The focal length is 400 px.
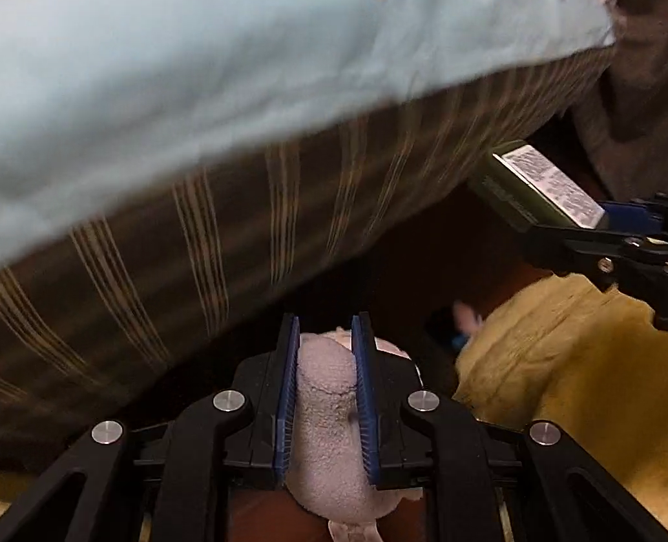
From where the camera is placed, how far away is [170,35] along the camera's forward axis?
0.112 m

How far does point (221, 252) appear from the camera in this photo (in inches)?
6.54

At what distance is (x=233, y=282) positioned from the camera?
0.617 ft

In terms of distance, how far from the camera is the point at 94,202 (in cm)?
11.1

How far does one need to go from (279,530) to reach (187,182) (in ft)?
1.614

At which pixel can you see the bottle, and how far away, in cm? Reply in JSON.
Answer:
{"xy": [540, 191], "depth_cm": 15.1}

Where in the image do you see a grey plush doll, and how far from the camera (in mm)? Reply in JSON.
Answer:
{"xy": [327, 410], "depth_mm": 102}

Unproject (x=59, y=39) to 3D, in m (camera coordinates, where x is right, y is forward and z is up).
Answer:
(-0.097, 0.096, 0.077)

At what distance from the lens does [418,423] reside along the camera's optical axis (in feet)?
0.247

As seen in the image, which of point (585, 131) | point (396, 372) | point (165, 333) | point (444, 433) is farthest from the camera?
point (585, 131)

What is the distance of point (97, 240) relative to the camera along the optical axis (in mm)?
118

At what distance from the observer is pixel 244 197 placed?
0.153m

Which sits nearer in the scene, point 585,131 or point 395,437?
point 395,437

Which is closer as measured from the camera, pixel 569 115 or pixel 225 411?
pixel 225 411

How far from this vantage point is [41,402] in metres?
0.150

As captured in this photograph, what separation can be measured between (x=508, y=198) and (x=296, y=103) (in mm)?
99

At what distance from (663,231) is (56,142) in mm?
252

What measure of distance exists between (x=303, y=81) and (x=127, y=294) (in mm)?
111

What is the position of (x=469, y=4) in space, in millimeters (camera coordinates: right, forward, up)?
(88, 200, 167)

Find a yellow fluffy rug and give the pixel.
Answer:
(585, 390)
